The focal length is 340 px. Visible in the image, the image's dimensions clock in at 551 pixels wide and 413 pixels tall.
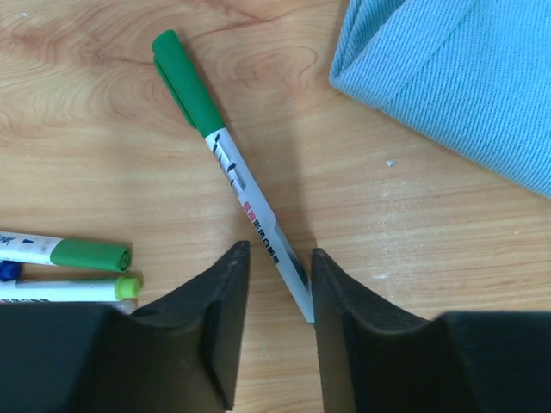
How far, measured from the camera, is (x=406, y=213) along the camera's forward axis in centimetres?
14.9

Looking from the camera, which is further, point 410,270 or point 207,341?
point 410,270

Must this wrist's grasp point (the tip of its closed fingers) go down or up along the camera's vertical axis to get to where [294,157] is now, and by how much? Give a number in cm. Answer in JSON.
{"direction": "up", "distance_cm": 4.1}

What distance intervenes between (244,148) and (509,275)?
13.3 cm

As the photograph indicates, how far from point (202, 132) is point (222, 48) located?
0.04 meters

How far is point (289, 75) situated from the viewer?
0.14 metres

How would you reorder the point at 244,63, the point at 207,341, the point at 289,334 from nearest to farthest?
the point at 207,341
the point at 244,63
the point at 289,334

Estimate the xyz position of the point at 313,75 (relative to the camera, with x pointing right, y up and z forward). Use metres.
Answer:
(0.014, 0.056, 0.139)

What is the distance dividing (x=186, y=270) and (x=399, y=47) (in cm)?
12.6

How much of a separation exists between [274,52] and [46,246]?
130 mm

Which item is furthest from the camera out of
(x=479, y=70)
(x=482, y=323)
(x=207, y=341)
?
(x=479, y=70)

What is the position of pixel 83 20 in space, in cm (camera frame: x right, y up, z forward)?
(-8.2, 7.8, 13.8)

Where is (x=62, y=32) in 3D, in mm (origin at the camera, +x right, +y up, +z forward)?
(-91, 74, 139)

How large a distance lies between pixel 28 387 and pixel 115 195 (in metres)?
0.14

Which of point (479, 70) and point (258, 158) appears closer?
point (479, 70)

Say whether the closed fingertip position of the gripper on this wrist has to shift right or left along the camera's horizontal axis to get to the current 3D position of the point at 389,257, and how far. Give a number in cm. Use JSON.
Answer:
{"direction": "right", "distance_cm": 5.0}

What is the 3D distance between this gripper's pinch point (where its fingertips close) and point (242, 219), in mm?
22

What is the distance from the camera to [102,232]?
0.510ft

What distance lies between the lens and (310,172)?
0.15 m

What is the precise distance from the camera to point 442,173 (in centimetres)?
14.5

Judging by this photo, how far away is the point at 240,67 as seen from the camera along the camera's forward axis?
139mm

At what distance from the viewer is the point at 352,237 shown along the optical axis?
15.2cm

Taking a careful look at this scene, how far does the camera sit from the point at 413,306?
0.16 m

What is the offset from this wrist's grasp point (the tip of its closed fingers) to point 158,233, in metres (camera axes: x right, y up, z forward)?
(-0.055, 0.007, 0.005)

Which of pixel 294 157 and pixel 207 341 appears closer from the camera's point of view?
pixel 207 341

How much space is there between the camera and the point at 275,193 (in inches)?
5.86

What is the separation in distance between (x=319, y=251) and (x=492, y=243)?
0.08 meters
